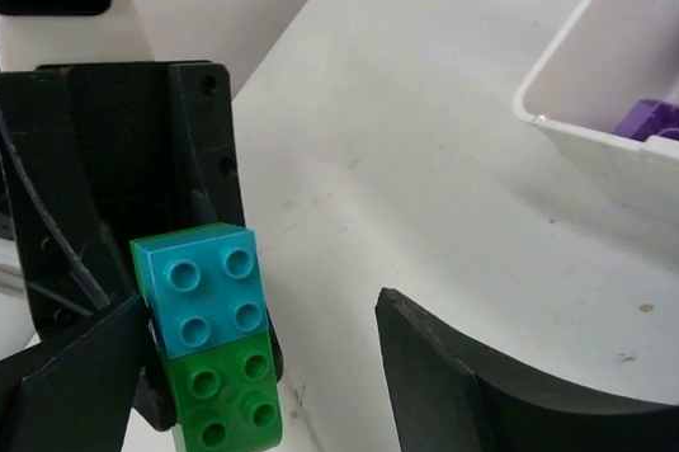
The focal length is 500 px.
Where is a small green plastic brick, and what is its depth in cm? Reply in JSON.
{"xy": [224, 385], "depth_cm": 15.1}
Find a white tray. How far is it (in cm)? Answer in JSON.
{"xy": [616, 55], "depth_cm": 25.0}
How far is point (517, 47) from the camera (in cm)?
36.6
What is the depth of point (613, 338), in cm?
25.1
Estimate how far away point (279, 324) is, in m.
0.43
